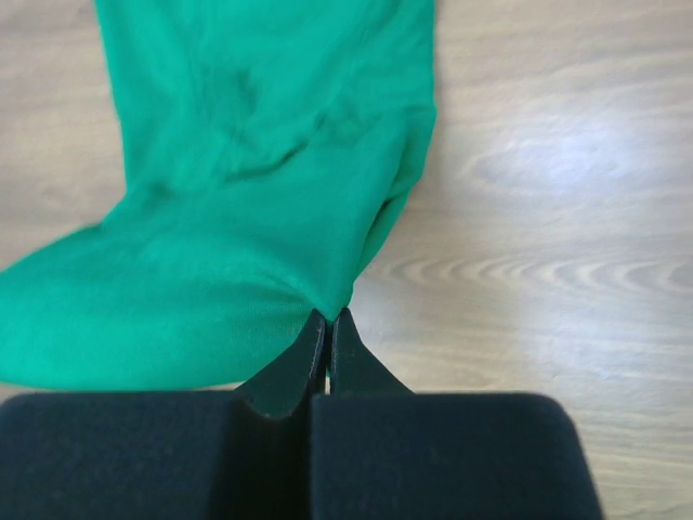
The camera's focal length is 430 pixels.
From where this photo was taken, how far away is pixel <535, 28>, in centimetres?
26.2 centimetres.
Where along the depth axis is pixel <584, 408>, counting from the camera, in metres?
0.281 metres.
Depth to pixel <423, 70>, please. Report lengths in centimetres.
27.8 centimetres.
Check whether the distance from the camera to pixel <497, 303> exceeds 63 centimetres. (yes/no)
No.
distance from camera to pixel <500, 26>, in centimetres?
26.7 centimetres.
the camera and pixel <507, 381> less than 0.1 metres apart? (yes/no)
No.
